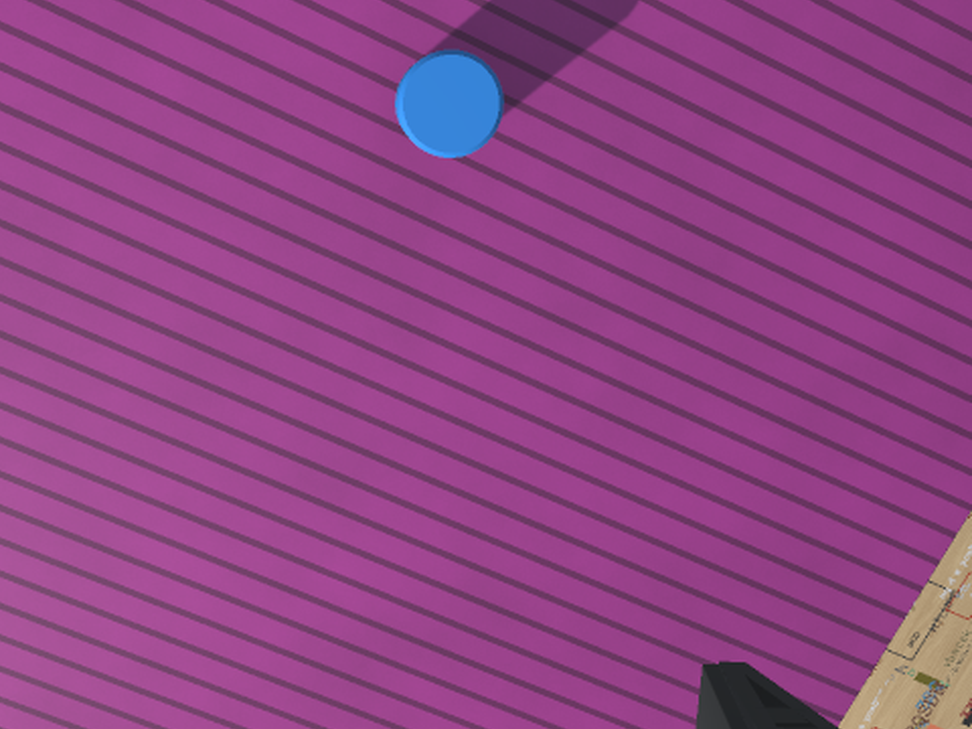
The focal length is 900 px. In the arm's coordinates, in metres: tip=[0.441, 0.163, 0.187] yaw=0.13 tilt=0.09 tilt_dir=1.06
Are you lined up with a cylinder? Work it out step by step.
Cylinder: at (450, 104)
Where the gripper would land: (358, 321)
Error right in the image ≈ 0.027 m
Error up in the image ≈ 0.071 m
Image right, in the arm's axes = (cos(yaw), sin(yaw)) = (cos(0.13), sin(0.13)) = (0.992, 0.130)
Image up, in the arm's axes = (-sin(yaw), cos(yaw)) = (-0.130, 0.992)
Move = error right × image right + error up × image up = 0.027 × (0.992, 0.130) + 0.071 × (-0.130, 0.992) = (0.018, 0.074) m
New position = tip + move = (0.441, 0.163) + (0.018, 0.074) = (0.459, 0.237) m
Distance to move = √(0.018² + 0.074²) = 0.076 m
Lined up (within 0.02 m)? 0.076 ≥ 0.02, so no
